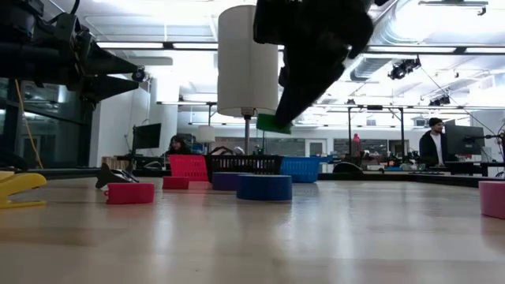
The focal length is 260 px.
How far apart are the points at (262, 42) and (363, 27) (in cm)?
14.4
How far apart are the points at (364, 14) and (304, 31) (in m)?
0.076
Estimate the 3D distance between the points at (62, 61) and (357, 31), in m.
0.382
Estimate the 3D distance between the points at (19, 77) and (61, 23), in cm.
12.4
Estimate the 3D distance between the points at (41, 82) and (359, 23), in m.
0.462
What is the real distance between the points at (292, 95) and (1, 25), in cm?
43.7
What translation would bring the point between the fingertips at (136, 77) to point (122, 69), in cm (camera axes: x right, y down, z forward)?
-0.5, -0.3, -3.7
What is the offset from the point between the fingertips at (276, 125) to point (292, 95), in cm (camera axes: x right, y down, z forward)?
1.5, -3.1, -1.6
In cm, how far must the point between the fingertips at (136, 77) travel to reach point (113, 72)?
4.5
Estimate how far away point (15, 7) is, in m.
0.380
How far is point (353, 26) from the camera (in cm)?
19.7
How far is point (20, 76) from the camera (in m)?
0.386
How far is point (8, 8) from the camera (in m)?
0.374
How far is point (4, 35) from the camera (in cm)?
39.2
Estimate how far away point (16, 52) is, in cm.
37.2
